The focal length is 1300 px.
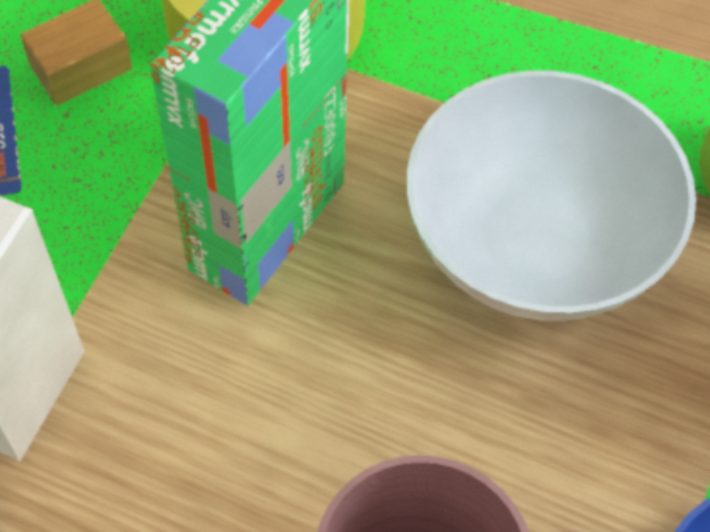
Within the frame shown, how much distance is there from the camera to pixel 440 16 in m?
0.745

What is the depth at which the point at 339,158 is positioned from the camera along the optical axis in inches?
25.89

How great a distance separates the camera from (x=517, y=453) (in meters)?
0.614

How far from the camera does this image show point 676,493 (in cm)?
60.7

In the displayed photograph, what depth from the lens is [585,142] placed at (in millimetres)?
678

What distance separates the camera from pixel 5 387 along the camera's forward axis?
0.556 metres

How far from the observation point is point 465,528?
1.827 feet

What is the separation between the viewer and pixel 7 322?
0.534 meters
